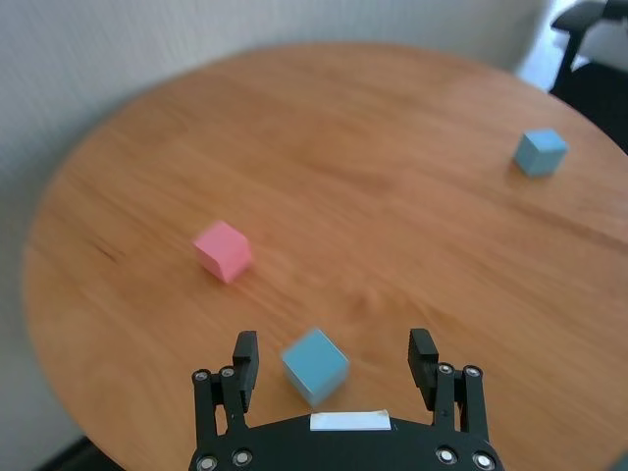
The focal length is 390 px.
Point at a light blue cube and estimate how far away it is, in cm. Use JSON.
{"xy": [317, 367], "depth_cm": 23.1}
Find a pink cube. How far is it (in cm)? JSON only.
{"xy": [223, 249], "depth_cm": 29.3}
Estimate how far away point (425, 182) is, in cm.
37.9
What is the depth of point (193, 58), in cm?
53.0
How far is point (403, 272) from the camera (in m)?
0.312
